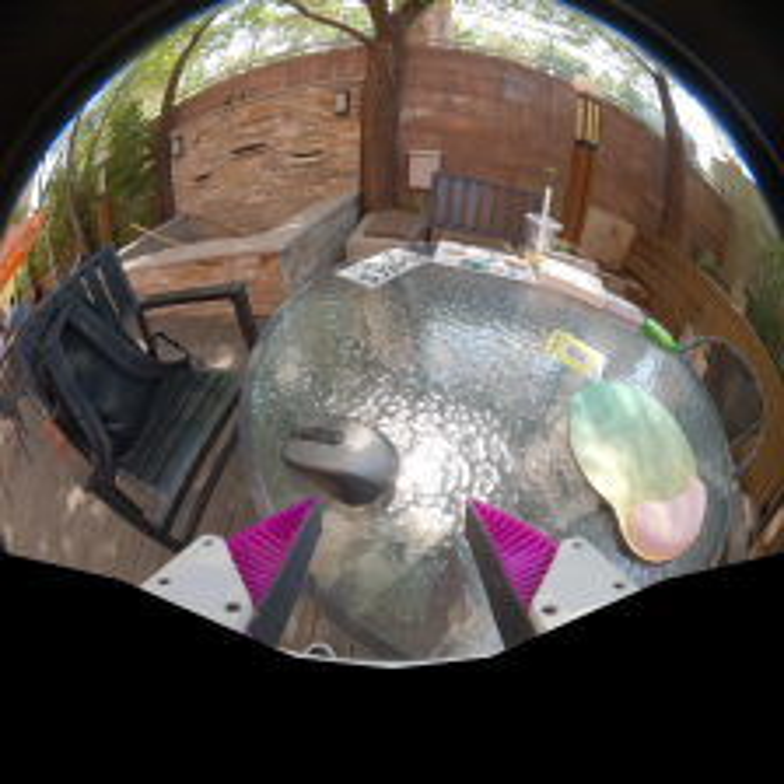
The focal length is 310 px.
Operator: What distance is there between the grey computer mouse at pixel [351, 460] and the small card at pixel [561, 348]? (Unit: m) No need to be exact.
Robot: 0.33 metres
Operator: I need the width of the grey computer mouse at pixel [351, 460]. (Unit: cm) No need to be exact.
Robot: 5 centimetres
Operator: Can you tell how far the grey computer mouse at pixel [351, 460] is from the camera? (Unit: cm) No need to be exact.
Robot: 21 centimetres
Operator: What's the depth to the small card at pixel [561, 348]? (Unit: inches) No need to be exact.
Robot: 15 inches
